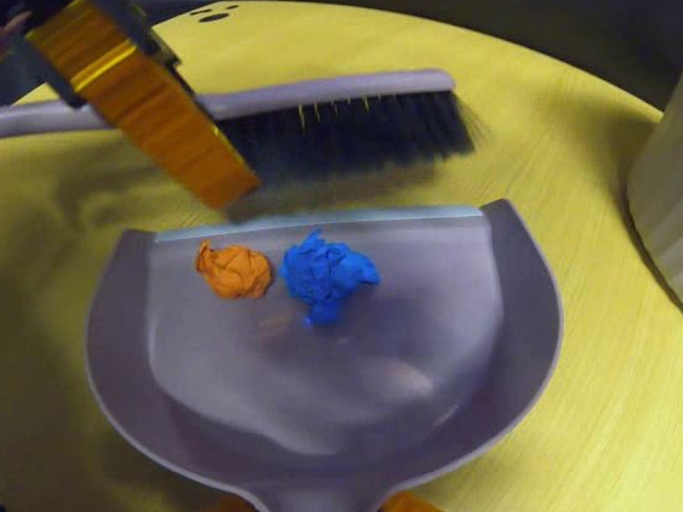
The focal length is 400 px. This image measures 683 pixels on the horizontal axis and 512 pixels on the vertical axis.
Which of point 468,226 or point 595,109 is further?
point 595,109

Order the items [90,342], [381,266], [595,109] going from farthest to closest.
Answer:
[595,109], [381,266], [90,342]

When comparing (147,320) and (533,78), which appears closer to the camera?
(147,320)

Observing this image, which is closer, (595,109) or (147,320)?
(147,320)

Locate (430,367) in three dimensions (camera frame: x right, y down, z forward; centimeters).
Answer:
(4.0, 5.5, 16.4)

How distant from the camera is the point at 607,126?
29.7cm

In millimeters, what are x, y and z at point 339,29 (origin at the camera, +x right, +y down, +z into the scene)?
(2, -337, 424)

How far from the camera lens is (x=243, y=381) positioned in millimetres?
165

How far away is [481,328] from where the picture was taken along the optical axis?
6.71 inches

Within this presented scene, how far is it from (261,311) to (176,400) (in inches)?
2.55

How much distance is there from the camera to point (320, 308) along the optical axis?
178 millimetres

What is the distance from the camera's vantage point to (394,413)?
15.3 centimetres

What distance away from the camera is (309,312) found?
0.595ft

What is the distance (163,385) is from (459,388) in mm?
139

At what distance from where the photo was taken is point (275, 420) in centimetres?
15.4

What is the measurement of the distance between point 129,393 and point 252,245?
10.2cm

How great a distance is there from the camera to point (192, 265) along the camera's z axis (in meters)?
0.195

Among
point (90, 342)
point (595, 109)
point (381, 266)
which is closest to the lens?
point (90, 342)

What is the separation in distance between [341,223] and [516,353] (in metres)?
0.108

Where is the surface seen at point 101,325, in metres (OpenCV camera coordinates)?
(-0.109, 0.032, 0.149)

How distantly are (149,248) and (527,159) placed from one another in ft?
0.876

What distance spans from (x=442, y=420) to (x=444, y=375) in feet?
0.076

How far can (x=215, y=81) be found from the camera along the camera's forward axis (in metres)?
0.360
